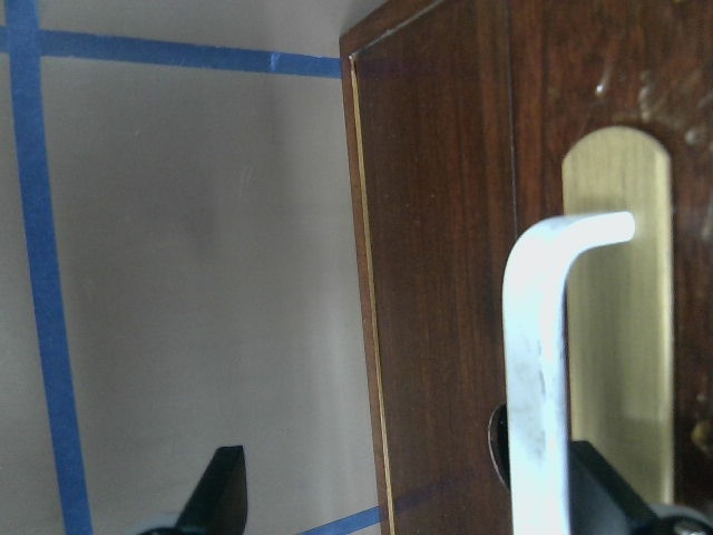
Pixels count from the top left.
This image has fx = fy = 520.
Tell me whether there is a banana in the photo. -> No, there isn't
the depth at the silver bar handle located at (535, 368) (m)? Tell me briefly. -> 0.12 metres.
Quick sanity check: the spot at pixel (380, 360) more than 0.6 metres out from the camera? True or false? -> False.
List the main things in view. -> Wooden panel, bent handle, brass-coloured plate, blue tape, grey surface, black gripper fingers
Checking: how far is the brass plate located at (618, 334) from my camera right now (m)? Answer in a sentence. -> The depth is 0.14 metres.
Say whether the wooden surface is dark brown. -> Yes, dark brown
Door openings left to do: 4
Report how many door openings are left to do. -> 4 door openings
